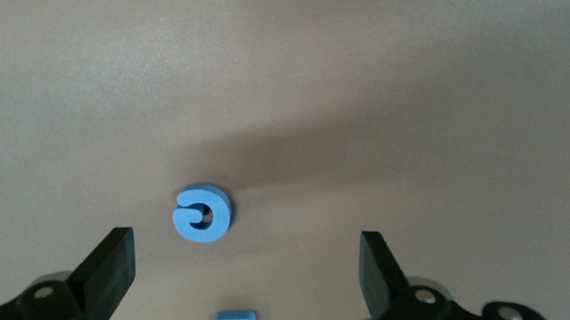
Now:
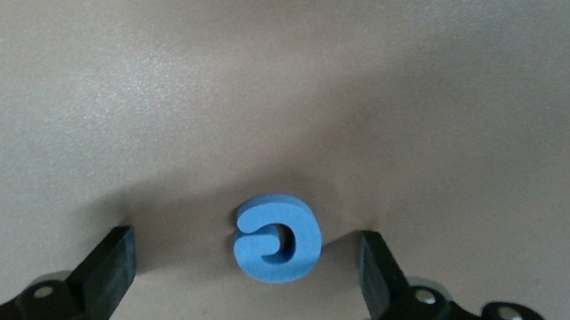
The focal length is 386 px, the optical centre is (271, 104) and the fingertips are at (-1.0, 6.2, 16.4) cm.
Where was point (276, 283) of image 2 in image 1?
[198, 241]
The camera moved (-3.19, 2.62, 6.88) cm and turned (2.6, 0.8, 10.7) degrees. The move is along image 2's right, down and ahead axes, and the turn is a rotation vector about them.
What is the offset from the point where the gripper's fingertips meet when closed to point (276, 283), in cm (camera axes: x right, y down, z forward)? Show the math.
Same point in image 1: (198, 241)
Lens distortion: small
With the camera's turn undone = (198, 241) rotated by (-2.6, -0.8, -10.7) degrees = (220, 273)
Disparity in x = 220 - 276 = -56 px
Pixels from centre = 220 - 271 = -51 px
Depth = (focal length × move right - pixels from centre × move ahead) / disparity = (386 × (-3.19) - (-51) × 6.88) / (-56) = (-1231.34 - (-350.88)) / (-56) = -880.46 / (-56) = 15.7 cm
Right of the camera = (x - centre x) × depth / focal length = (276 - 271) × 15.7 / 386 = 0.2 cm
Down from the camera = (y - centre y) × depth / focal length = (283 - 104) × 15.7 / 386 = 7.3 cm
From the fingertips = (right, down, depth) - fingertips = (0.2, 7.3, 15.7) - (-1.0, 6.2, 16.4) = (1.2, 1.1, -0.7) cm
Between the fingers? maybe
